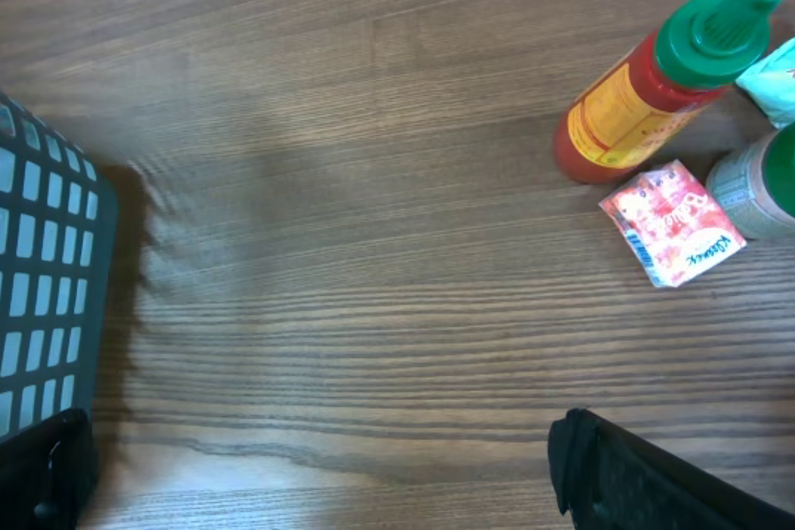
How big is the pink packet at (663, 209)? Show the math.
True span ≈ 7.6 cm
Opposite edges: (640, 174), (704, 270)
Apparent span = √((704 - 640)² + (270 - 174)²) = 115 px
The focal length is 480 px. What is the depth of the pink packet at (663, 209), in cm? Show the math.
Depth = focal length × true span / apparent span = 480 × 7.6 / 115 = 31.7 cm
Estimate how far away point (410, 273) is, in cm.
37.5
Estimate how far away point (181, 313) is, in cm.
40.3
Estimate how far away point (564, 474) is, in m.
0.094
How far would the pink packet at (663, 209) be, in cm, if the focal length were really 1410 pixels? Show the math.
Depth = focal length × true span / apparent span = 1410 × 7.6 / 115 = 93.2 cm
